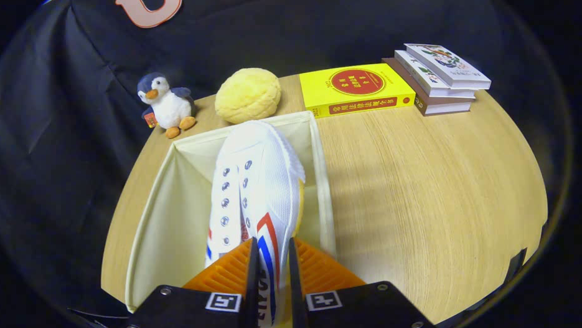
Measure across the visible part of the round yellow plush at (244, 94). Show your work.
True span ≈ 16.0 cm
Edges: (214, 101), (281, 87)
Apparent span = sqrt((281 - 214)^2 + (101 - 87)^2) = 68 px
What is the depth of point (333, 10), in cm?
44.9
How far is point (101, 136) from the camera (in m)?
0.69
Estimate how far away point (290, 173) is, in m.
0.16
